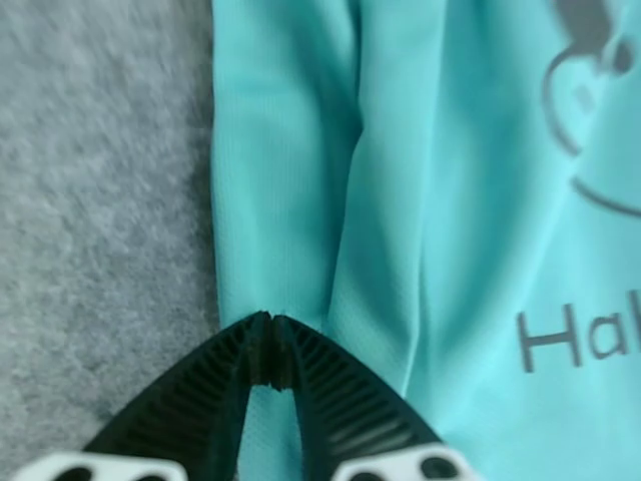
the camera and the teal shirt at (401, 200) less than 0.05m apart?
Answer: No.
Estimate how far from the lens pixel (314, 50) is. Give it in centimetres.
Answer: 12.8cm.
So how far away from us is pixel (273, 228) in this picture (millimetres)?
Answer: 126mm.
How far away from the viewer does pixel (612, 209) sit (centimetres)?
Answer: 14.3cm.
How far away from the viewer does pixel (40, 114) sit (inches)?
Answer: 5.2in.
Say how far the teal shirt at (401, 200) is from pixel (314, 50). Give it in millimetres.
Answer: 50mm.
